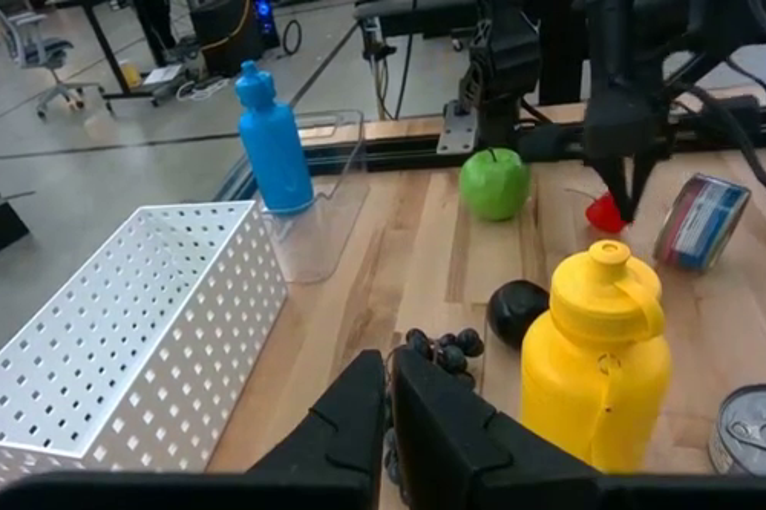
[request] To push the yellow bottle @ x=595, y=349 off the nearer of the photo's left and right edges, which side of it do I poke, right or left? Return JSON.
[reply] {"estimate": "left"}
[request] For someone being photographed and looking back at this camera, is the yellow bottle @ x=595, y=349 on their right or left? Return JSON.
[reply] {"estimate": "left"}
